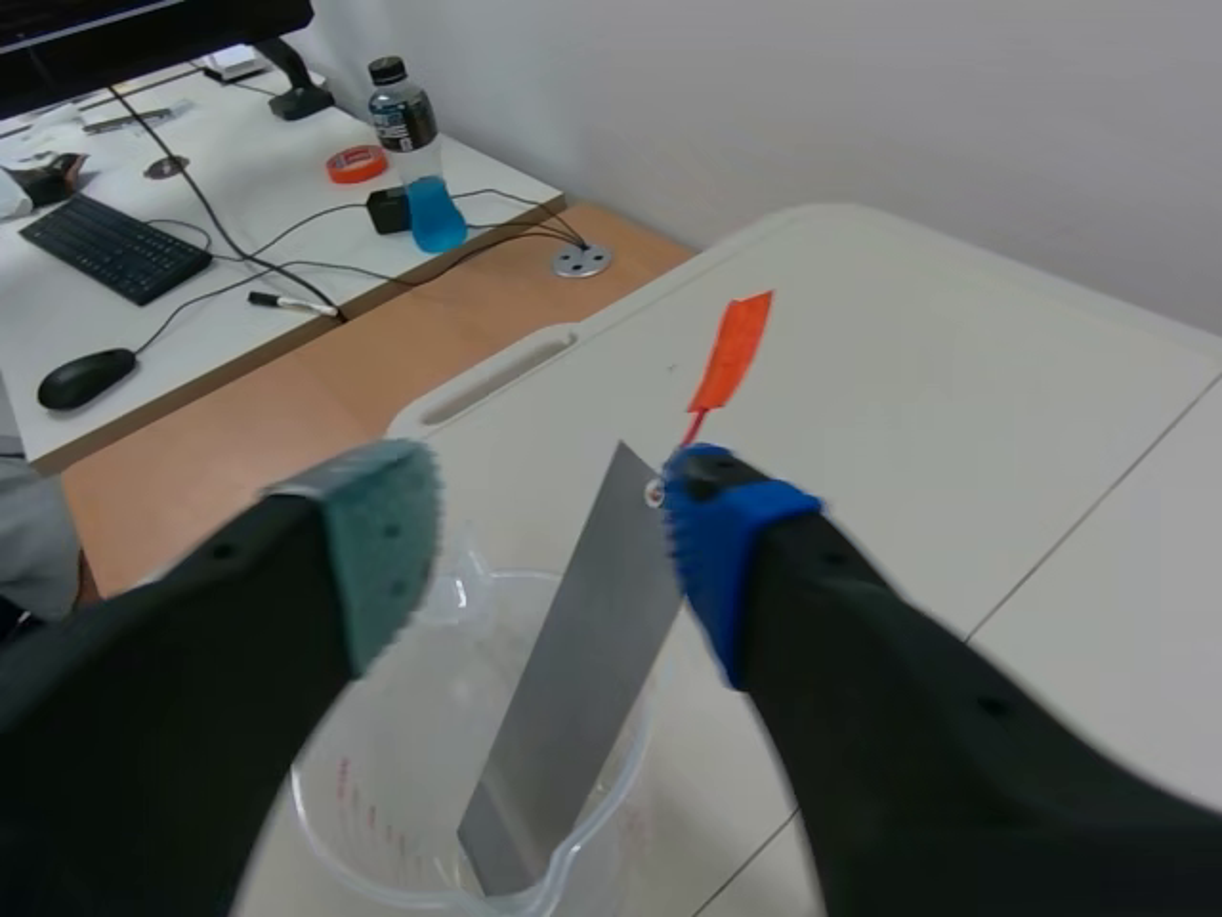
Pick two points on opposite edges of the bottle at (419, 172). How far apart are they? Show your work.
True size ≈ 22.8 cm
Edges: (386, 58), (442, 251)
Apparent size = sqrt((442 - 386)^2 + (251 - 58)^2) = 201 px
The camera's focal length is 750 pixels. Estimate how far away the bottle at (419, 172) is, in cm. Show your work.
Depth = focal length * true size / apparent size = 750 * 22.8 / 201 = 85.1 cm
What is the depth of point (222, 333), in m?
0.885
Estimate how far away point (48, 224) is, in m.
1.134
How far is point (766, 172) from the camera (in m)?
0.751
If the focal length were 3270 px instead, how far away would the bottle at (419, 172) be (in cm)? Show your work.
Depth = focal length * true size / apparent size = 3270 * 22.8 / 201 = 370.9 cm
